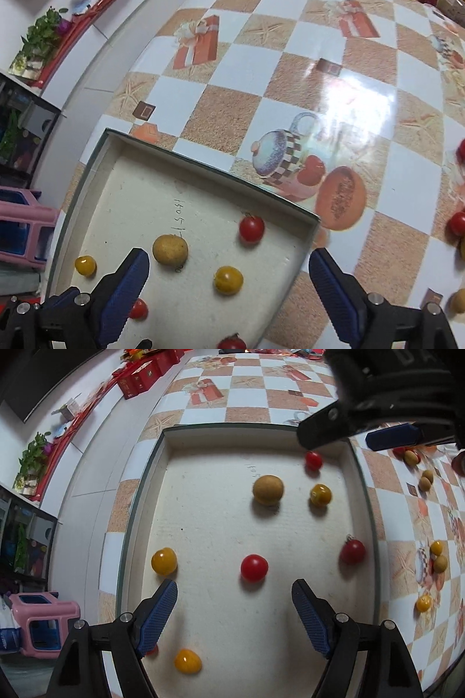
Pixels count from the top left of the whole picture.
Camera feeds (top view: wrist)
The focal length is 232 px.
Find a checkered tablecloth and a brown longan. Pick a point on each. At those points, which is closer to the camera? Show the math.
Checkered tablecloth: pixel (271, 76), depth ~ 20.7 cm
Brown longan: pixel (169, 248), depth ~ 16.4 cm
Comparison: 16.4 < 20.7
Answer: brown longan
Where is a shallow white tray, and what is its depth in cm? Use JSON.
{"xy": [195, 168], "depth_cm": 17.9}
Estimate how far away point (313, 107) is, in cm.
18.9
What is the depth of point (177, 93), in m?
0.23
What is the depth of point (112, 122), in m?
0.24
